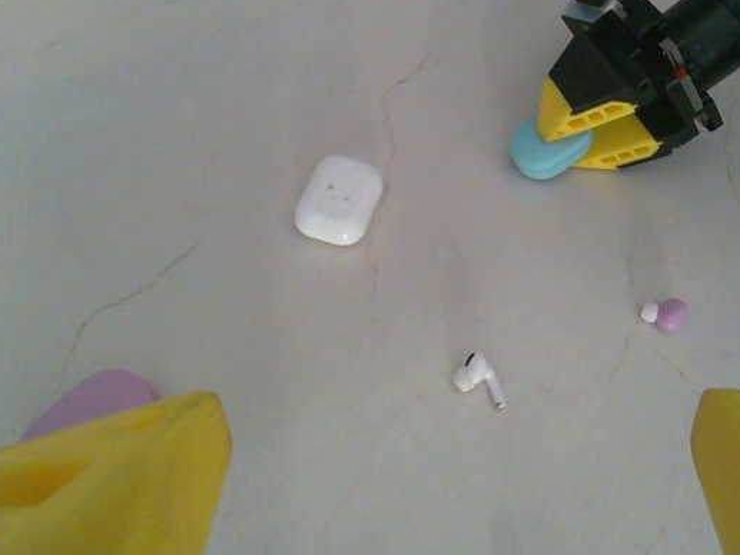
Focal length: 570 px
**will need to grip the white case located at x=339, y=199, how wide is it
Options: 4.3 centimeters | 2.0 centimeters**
4.3 centimeters

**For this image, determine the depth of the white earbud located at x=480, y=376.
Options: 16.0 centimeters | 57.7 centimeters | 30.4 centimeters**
30.4 centimeters

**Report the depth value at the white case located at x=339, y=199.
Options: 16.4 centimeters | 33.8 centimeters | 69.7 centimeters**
33.8 centimeters

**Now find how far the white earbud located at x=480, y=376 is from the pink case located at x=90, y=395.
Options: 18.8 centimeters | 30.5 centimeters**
18.8 centimeters

